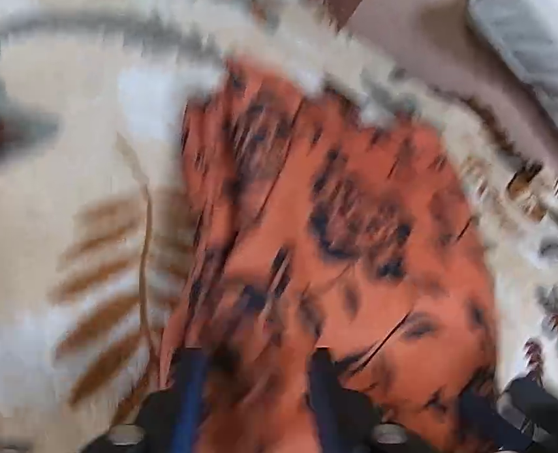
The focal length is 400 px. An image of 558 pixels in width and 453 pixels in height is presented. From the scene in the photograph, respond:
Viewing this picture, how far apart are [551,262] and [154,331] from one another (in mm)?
656

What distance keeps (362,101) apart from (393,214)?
0.809ft

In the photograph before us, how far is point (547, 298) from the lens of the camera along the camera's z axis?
485 mm

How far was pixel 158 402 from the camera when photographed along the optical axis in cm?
8.8

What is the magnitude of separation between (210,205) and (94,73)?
13.8cm

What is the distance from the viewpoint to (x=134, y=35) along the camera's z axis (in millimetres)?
284

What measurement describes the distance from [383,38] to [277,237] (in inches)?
20.88

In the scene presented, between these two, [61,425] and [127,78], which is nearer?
[61,425]

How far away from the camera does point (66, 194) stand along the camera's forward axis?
18.4 cm

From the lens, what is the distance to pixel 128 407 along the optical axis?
0.480 ft

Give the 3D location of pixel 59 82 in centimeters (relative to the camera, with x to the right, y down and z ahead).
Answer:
(-13.8, -9.5, 21.8)

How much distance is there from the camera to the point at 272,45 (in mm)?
396

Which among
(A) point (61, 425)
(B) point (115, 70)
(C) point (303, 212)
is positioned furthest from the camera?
(B) point (115, 70)

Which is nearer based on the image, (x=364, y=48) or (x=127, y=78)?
(x=127, y=78)

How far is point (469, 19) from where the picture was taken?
52.6 cm

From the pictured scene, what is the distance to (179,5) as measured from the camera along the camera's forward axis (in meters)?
0.344

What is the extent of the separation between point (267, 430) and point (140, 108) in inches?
8.24

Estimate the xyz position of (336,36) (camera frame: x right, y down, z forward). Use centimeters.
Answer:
(8.3, -26.7, 51.5)

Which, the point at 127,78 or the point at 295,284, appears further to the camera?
the point at 127,78

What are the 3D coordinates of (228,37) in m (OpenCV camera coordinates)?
(-0.047, -0.185, 0.359)

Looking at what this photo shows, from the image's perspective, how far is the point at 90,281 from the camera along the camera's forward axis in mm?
169

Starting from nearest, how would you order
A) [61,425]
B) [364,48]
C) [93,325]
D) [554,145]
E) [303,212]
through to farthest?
[61,425] < [93,325] < [303,212] < [364,48] < [554,145]

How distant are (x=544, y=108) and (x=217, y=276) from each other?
73.5 cm
